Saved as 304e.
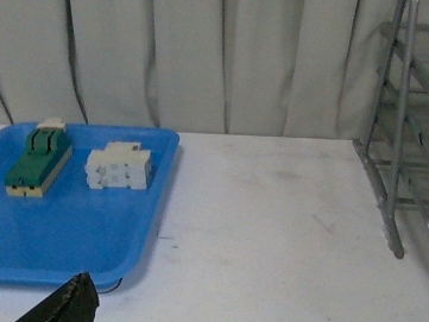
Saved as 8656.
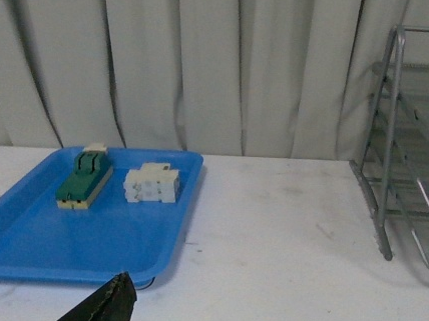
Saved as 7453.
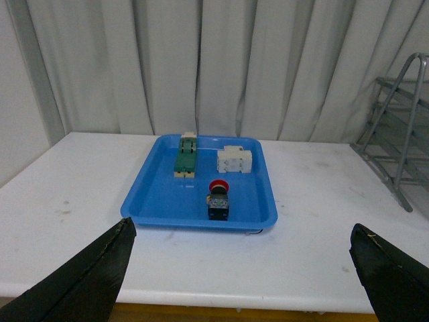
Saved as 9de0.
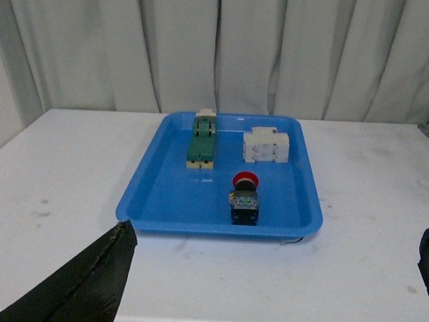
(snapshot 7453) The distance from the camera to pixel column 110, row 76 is 65.0 centimeters.
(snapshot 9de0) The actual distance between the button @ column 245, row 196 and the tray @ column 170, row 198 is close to 11.7 centimeters.
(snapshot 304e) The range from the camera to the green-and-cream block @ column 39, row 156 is 63.8 centimeters.
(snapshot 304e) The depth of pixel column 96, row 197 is 59.6 centimeters.
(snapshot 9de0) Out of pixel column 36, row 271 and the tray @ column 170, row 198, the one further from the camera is the tray @ column 170, row 198.
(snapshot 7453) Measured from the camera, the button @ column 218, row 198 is 46.6 centimeters away.
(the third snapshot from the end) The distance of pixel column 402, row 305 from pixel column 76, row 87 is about 60.3 centimeters.
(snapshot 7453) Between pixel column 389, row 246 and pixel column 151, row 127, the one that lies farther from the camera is pixel column 151, row 127.
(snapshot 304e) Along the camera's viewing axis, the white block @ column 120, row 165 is 59.7 centimeters out.
